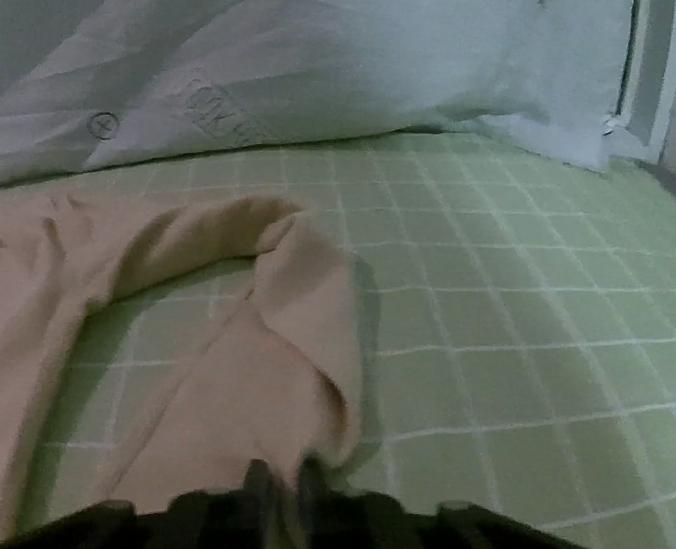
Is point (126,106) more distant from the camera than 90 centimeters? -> no
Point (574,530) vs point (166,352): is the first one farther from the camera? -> no
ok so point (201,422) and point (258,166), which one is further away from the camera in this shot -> point (258,166)
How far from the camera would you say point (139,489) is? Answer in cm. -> 14.5 centimeters
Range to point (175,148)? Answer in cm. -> 38.7 centimeters
